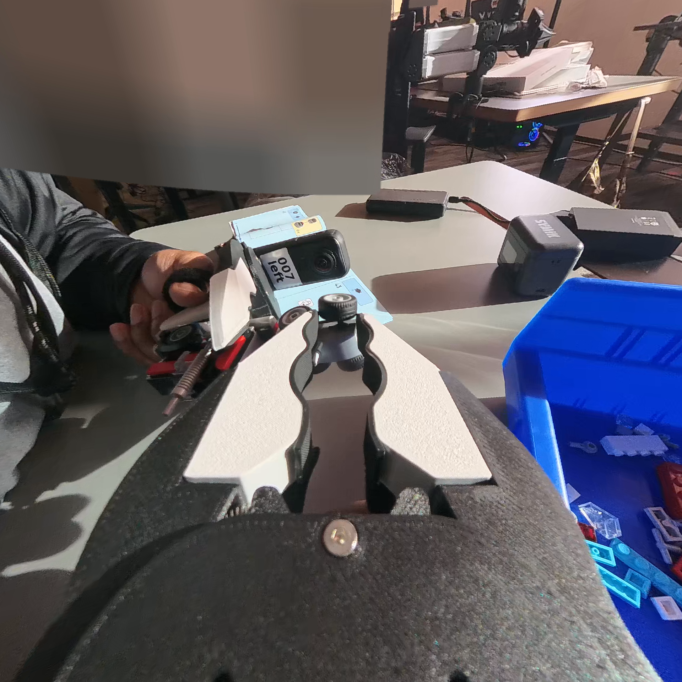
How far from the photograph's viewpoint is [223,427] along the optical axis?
0.07 meters

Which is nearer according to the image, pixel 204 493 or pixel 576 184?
pixel 204 493

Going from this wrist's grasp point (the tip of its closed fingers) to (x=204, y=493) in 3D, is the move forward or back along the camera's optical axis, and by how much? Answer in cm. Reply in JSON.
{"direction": "back", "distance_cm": 9.3}

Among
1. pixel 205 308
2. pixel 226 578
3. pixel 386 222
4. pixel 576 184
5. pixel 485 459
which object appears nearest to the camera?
pixel 226 578

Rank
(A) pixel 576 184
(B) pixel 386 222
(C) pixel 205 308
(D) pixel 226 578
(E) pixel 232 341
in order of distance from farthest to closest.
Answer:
(A) pixel 576 184 > (B) pixel 386 222 > (C) pixel 205 308 > (E) pixel 232 341 > (D) pixel 226 578

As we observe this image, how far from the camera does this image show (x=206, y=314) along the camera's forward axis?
0.17m

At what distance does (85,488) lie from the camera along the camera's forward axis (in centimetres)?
20.9

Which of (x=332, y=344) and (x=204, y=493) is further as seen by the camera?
(x=332, y=344)

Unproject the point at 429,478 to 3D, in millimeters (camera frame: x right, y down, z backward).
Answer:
(20, 31, -64)

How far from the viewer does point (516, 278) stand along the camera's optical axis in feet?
1.00

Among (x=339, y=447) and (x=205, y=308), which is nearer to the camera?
(x=205, y=308)

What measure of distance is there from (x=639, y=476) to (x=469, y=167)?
2.085 ft

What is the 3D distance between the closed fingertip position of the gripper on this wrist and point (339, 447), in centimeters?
11.3

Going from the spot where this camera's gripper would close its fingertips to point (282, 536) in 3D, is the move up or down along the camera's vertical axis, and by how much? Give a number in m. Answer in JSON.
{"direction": "down", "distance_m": 0.049}

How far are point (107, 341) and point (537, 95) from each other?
1.51 meters

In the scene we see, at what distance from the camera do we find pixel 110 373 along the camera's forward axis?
28.8 centimetres

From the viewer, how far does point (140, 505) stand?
2.27 inches

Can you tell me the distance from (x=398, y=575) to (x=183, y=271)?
0.677ft

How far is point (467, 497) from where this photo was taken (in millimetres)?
61

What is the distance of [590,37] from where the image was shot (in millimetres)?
2819

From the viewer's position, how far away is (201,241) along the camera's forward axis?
0.48 meters

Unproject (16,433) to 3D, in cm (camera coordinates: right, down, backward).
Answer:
(-24.8, 7.1, -21.8)

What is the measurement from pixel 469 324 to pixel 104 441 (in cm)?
34.5

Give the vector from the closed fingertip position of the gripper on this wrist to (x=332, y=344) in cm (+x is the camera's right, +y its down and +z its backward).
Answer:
(-0.3, 1.7, -0.2)

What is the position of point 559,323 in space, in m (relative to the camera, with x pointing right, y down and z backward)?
(0.140, -0.011, -0.183)

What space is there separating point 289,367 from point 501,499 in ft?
0.22

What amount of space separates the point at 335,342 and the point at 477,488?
0.10m
